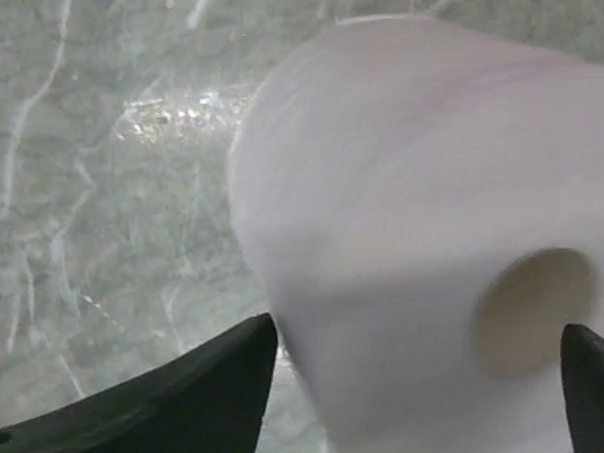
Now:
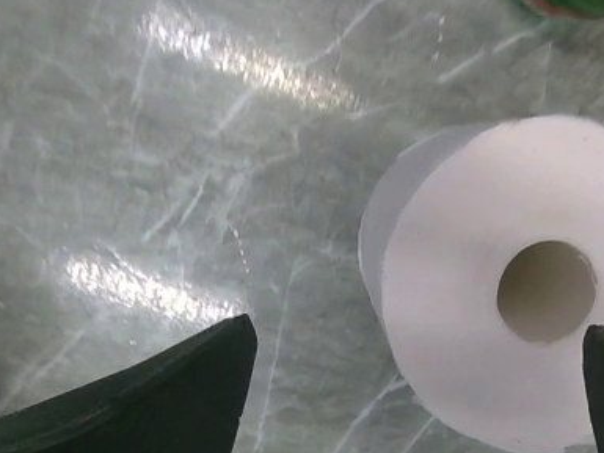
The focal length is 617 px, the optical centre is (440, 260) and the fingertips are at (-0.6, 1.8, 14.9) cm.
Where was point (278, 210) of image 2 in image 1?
[114, 254]
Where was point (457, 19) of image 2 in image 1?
out of view
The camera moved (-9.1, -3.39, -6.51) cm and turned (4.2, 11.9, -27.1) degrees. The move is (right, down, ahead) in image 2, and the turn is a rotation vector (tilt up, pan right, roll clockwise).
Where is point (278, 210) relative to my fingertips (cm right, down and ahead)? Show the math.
In image 1: (114, 254)
Lens distortion: small
Corrected for the turn = (114, 254) rotated by (-4.2, -11.9, 27.1) degrees = (-29, 100)
Disparity in x = -29 − 278 = -307 px
Pixels from centre = -29 − 440 = -469 px
Depth = (focal length × move right − pixels from centre × move ahead) / disparity = (617 × (-9.1) − (-469) × (-6.51)) / (-307) = (-5614.7 − 3053.19) / (-307) = -8667.89 / (-307) = 28.2 cm
Right of the camera = (x − centre x) × depth / focal length = (278 − 440) × 28.2 / 617 = -7.4 cm
Down from the camera = (y − centre y) × depth / focal length = (210 − 260) × 28.2 / 617 = -2.3 cm
From the fingertips = (right, down, depth) − fingertips = (-7.4, -2.3, 28.2) − (-0.6, 1.8, 14.9) = (-6.8, -4.1, 13.3) cm
Between the fingers? no
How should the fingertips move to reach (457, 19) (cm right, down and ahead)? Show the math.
In image 1: out of view, so can't triangulate
Depth by eye ≈ 27.8 cm
Right of the camera = (x − centre x) × depth / focal length = (457 − 440) × 27.8 / 617 = 0.8 cm
Down from the camera = (y − centre y) × depth / focal length = (19 − 260) × 27.8 / 617 = -10.9 cm
From the fingertips = (right, down, depth) − fingertips = (0.8, -10.9, 27.8) − (-0.6, 1.8, 14.9) = (1.4, -12.7, 12.9) cm
Between the fingers? no
